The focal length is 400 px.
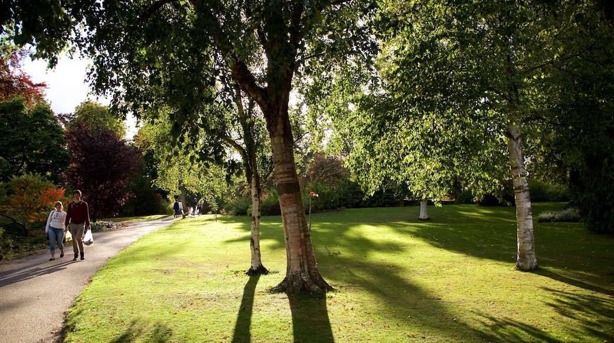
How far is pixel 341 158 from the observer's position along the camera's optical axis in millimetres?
36719

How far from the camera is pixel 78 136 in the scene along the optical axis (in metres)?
30.2

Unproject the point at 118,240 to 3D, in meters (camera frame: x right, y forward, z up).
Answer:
(-9.10, 19.36, -3.32)

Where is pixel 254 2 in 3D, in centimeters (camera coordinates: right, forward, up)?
(-90, 691, 290)

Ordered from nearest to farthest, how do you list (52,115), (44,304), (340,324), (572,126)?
(340,324) → (44,304) → (572,126) → (52,115)

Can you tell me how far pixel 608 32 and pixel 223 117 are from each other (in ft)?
28.6

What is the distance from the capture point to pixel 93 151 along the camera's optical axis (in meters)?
29.9

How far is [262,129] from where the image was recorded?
11.9 meters

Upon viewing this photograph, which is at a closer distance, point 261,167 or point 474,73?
point 474,73

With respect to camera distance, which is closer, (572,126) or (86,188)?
(572,126)

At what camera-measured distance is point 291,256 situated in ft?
27.7

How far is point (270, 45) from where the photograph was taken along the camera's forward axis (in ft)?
24.3

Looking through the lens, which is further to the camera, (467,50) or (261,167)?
(261,167)

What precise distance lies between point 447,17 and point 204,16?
5.09 meters

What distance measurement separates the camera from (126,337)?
6.05 meters

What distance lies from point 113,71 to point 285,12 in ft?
16.4

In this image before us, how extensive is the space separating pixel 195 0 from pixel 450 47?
5.38 meters

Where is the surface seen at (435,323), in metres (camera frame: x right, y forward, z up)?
(2.17, 6.77, -2.55)

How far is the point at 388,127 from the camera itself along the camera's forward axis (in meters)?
8.88

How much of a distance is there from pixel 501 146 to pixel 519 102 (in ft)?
3.65

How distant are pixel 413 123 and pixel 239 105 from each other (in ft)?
16.0

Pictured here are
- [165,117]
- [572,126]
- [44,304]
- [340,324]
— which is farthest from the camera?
[165,117]

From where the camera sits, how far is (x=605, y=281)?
33.0 ft
